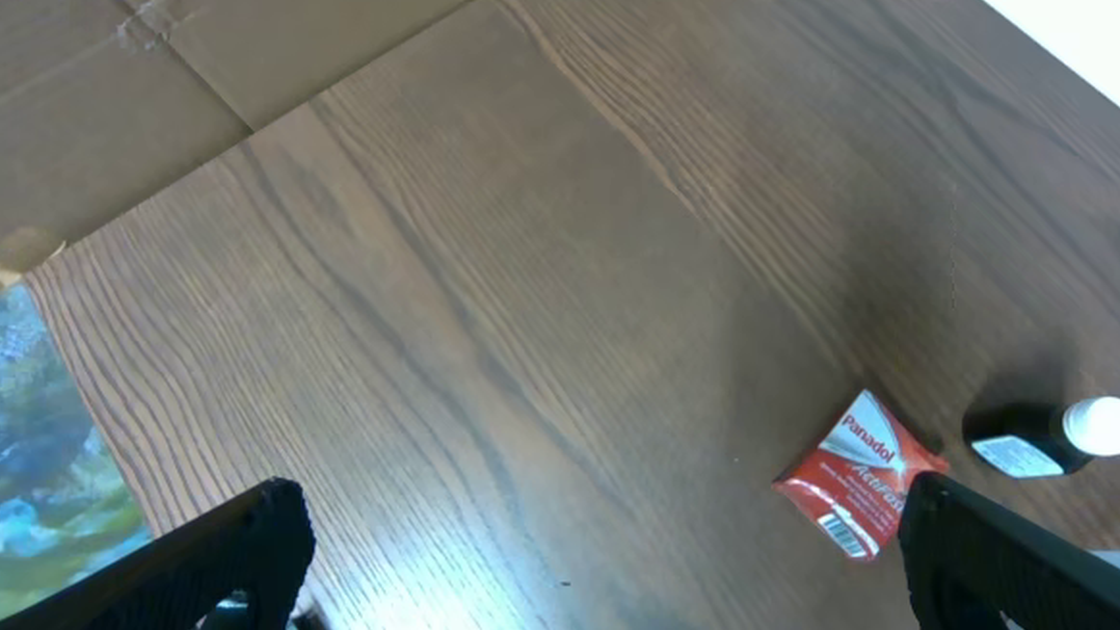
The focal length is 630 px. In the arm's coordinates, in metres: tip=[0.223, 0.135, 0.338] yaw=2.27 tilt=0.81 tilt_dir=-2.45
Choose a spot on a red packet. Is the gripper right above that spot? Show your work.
Red packet: pixel (849, 482)
Where the gripper would land: (580, 516)
Offset right in the image ~ 0.169 m
Offset up in the image ~ 0.021 m
Image right, in the arm's axes = (cos(yaw), sin(yaw)) = (cos(2.27), sin(2.27)) = (-0.644, 0.765)
Image up, in the arm's axes = (-sin(yaw), cos(yaw)) = (-0.765, -0.644)
Move = offset right * image right + offset up * image up = 0.169 * (-0.644, 0.765) + 0.021 * (-0.765, -0.644) = (-0.125, 0.116) m
New position = tip + move = (0.223, 0.135) + (-0.125, 0.116) = (0.098, 0.251) m
Distance to move = sqrt((-0.125)**2 + 0.116**2) = 0.171 m
Lined up (within 0.02 m)? 0.171 >= 0.02, so no
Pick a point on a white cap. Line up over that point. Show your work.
White cap: pixel (1101, 420)
Where the gripper would land: (580, 516)
Offset right in the image ~ 0.279 m
Offset up in the image ~ 0.050 m
Image right, in the arm's axes = (cos(yaw), sin(yaw)) = (cos(2.27), sin(2.27)) = (-0.644, 0.765)
Image up, in the arm's axes = (-sin(yaw), cos(yaw)) = (-0.765, -0.644)
Move = offset right * image right + offset up * image up = 0.279 * (-0.644, 0.765) + 0.050 * (-0.765, -0.644) = (-0.218, 0.181) m
New position = tip + move = (0.223, 0.135) + (-0.218, 0.181) = (0.005, 0.316) m
Distance to move = sqrt((-0.218)**2 + 0.181**2) = 0.283 m
Lined up before the move (within 0.02 m)? 0.283 >= 0.02, so no
